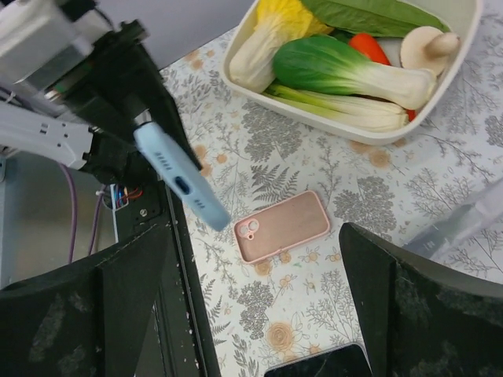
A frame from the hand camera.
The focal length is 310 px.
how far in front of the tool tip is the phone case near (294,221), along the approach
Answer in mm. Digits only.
199
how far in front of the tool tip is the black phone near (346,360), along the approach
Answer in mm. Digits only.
8
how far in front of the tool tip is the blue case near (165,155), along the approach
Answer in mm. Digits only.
40
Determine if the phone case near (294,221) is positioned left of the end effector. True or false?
False
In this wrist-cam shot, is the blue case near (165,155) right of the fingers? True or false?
False
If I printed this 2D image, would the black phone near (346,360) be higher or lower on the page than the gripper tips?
Lower
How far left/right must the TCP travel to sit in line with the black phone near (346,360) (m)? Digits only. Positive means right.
0.13
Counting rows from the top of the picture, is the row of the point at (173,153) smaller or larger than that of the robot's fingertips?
Smaller
